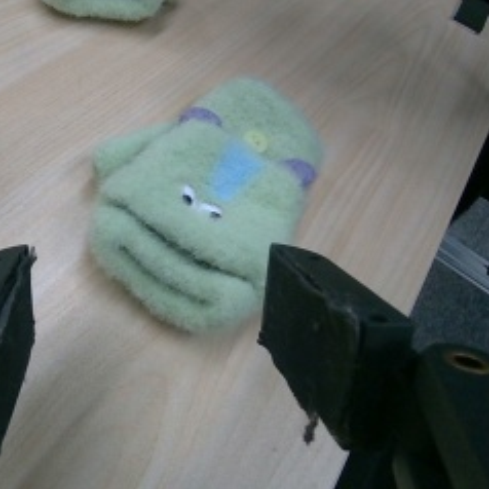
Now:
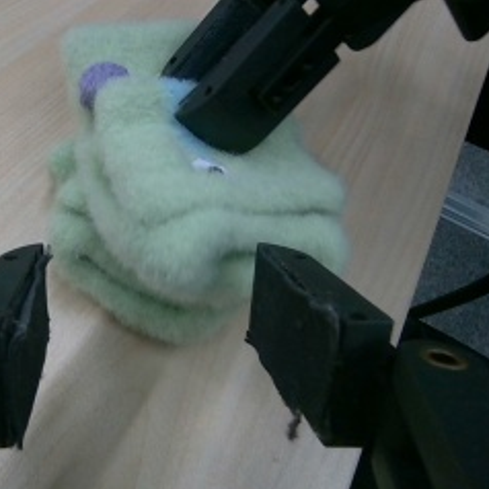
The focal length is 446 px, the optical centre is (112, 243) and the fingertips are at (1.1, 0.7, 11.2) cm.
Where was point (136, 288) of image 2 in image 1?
[166, 281]
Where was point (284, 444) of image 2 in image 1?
[284, 437]
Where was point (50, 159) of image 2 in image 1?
[94, 153]
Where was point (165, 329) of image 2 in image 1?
[190, 320]
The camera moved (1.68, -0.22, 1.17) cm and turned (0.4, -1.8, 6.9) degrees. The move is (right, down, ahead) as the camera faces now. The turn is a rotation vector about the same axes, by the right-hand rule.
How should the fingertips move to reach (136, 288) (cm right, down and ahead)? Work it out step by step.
Match in image 1: (166, 281)
Lens distortion: small
With the camera's turn undone = (166, 281) rotated by (-0.4, 1.8, -6.9) degrees = (185, 277)
Parallax in x = 185 - 136 = 49 px
Pixels from centre = 185 - 112 = 73 px
Depth = (focal length * move right - pixels from centre * move ahead) / parallax = (446 * 1.68 - 73 * 1.17) / 49 = (749.28 - 85.41) / 49 = 663.87 / 49 = 13.5 cm
Right of the camera = (x - centre x) * depth / focal length = (136 - 112) * 13.5 / 446 = 0.7 cm
Down from the camera = (y - centre y) * depth / focal length = (288 - 243) * 13.5 / 446 = 1.4 cm
Offset = (right, down, depth) - fingertips = (0.7, 1.4, 13.5) - (1.1, 0.7, 11.2) = (-0.4, 0.7, 2.3) cm
If I closed now, would that point be between the fingertips? no
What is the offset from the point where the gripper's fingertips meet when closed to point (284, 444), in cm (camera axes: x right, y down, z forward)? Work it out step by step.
Match in image 1: (284, 437)
Lens distortion: small
With the camera's turn undone = (284, 437) rotated by (-0.4, 1.8, -6.9) degrees = (324, 420)
Parallax in x = 324 - 284 = 40 px
Pixels from centre = 324 - 112 = 212 px
Depth = (focal length * move right - pixels from centre * move ahead) / parallax = (446 * 1.68 - 212 * 1.17) / 40 = (749.28 - 248.04) / 40 = 501.24 / 40 = 12.5 cm
Right of the camera = (x - centre x) * depth / focal length = (284 - 112) * 12.5 / 446 = 4.8 cm
Down from the camera = (y - centre y) * depth / focal length = (444 - 243) * 12.5 / 446 = 5.6 cm
Offset = (right, down, depth) - fingertips = (4.8, 5.6, 12.5) - (1.1, 0.7, 11.2) = (3.7, 4.9, 1.3) cm
If I closed now, would that point be between the fingertips? no
